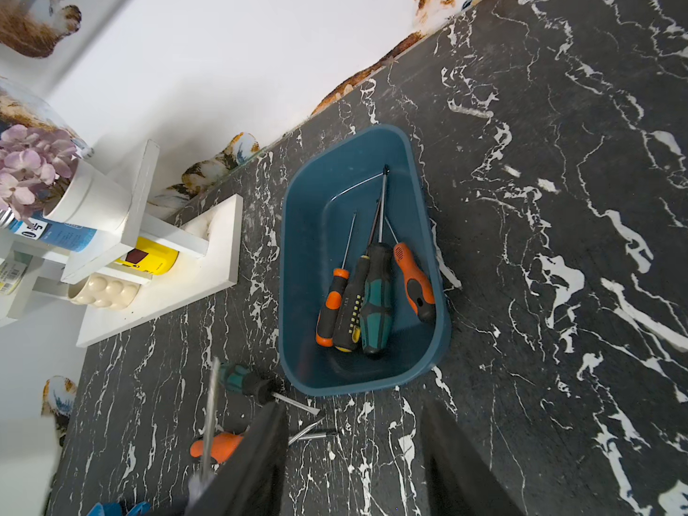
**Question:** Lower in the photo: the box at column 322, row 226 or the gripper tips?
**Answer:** the gripper tips

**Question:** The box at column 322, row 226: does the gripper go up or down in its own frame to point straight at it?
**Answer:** down

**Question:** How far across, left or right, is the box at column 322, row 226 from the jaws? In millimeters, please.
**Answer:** 46 millimeters to the left

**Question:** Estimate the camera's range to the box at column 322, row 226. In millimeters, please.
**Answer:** 417 millimeters

